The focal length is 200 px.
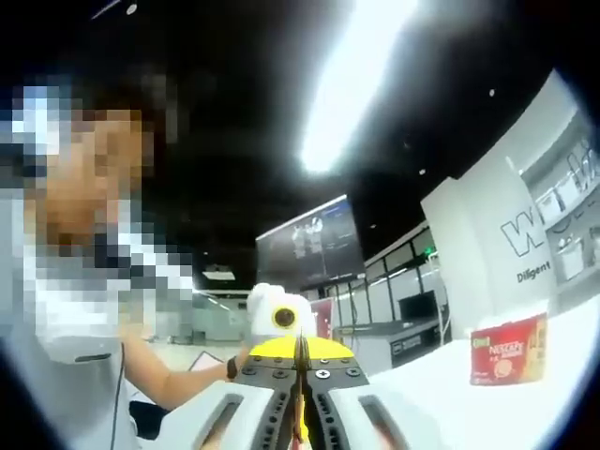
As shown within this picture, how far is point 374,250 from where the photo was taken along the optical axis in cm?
424.2

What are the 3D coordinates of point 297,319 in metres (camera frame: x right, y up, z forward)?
(-0.004, -0.089, 0.218)

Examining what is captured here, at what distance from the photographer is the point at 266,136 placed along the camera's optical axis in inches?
67.62

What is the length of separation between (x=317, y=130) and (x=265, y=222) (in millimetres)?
1718

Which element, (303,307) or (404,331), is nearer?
(303,307)

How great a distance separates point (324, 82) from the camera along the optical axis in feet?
4.043

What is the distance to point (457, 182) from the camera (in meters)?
2.004

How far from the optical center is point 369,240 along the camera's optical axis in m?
3.800

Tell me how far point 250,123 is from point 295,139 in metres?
0.473

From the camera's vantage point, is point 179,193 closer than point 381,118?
No

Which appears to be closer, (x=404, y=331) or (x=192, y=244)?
(x=404, y=331)

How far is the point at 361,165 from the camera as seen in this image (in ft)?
6.814

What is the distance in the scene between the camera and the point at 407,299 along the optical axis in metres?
3.261

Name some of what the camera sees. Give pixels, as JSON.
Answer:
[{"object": "pouch", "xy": [300, 424]}, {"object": "red Nescafe box", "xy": [507, 349]}]

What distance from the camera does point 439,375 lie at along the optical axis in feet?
1.469

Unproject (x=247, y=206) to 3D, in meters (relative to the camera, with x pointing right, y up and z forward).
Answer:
(-0.728, 0.485, 2.634)

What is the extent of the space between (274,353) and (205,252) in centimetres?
399.8

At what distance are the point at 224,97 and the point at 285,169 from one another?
1058 mm
